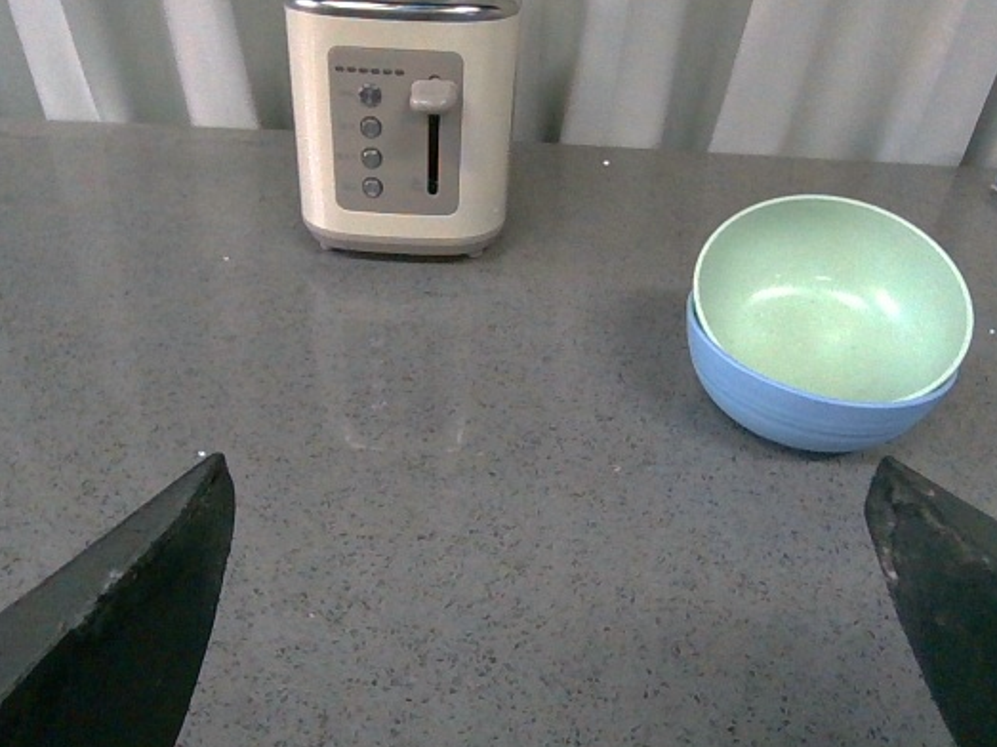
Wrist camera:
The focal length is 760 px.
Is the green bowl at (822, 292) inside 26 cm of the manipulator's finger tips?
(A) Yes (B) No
B

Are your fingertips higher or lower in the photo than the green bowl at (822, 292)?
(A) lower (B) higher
A

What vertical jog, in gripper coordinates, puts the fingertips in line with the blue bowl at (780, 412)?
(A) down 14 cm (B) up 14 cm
A

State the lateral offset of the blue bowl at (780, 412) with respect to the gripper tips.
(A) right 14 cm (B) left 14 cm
A

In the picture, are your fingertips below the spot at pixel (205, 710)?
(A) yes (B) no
B

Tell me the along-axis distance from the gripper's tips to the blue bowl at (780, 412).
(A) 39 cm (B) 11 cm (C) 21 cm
C

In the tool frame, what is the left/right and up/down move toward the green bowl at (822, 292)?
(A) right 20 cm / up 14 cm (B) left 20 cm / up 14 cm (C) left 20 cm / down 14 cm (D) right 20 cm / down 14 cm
D

